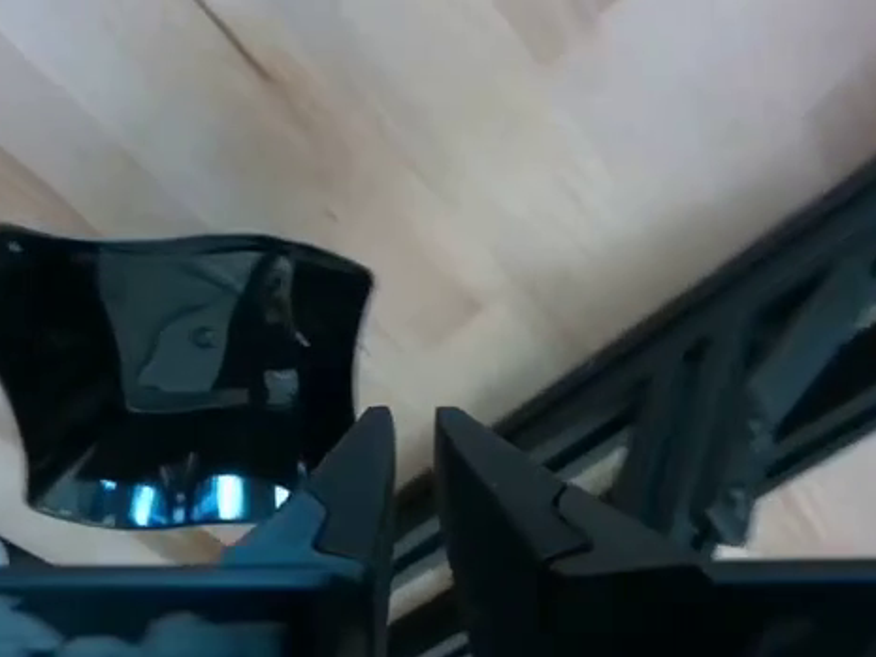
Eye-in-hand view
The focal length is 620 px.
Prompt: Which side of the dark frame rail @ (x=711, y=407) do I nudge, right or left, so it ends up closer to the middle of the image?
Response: right

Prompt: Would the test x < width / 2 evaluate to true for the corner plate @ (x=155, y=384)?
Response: yes

